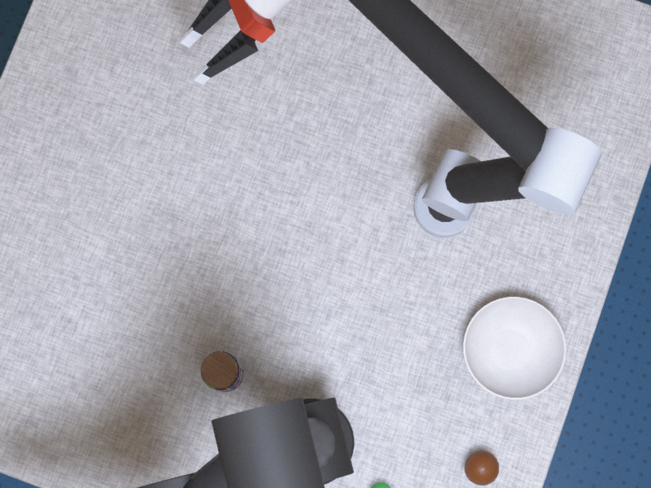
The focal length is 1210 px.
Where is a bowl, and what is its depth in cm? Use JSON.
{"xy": [514, 348], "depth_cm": 201.3}
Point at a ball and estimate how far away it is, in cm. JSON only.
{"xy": [482, 468], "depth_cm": 193.2}
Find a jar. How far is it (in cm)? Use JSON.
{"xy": [222, 372], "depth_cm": 187.3}
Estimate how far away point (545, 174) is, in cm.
150.1
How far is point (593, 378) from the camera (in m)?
2.743
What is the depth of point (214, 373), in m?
1.872
